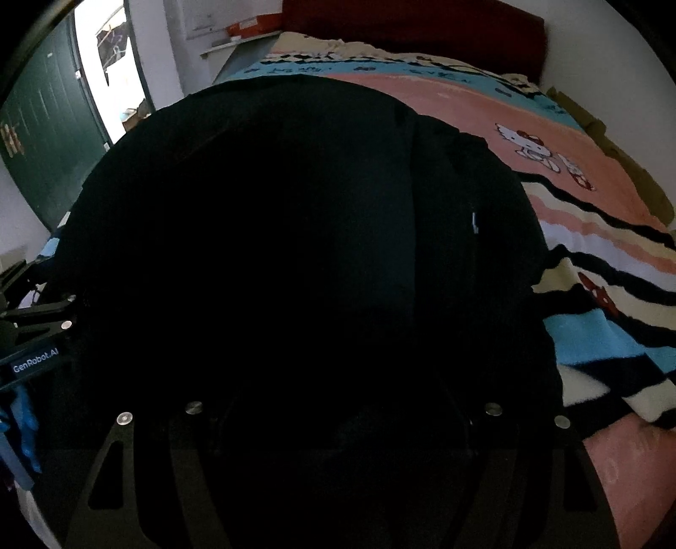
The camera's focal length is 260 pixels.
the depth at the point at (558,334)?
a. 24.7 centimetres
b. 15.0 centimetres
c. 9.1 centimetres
b.

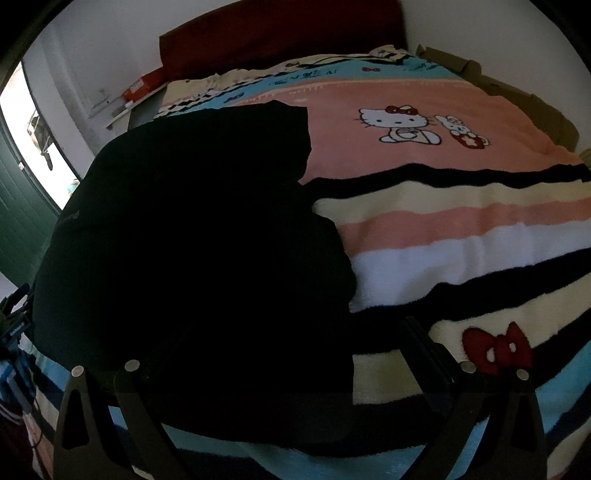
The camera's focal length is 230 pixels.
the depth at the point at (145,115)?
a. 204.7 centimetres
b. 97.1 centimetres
b.

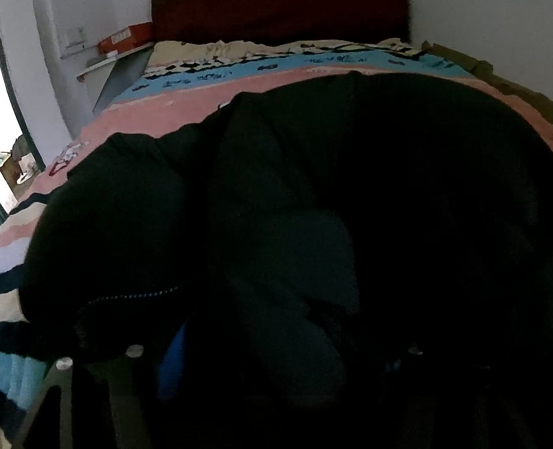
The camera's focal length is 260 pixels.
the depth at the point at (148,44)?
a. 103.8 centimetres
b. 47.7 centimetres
a.

